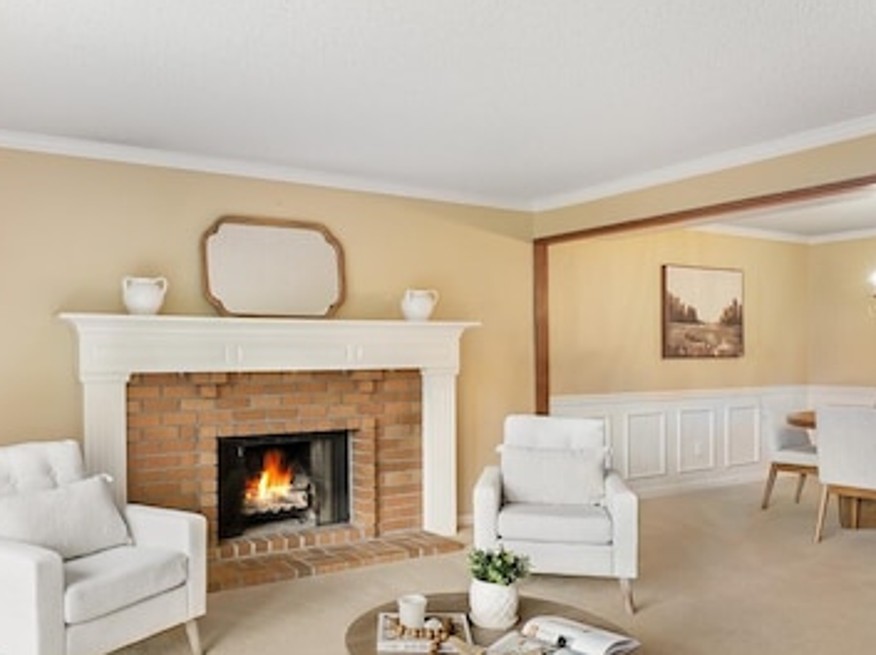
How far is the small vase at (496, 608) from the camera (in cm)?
231.4
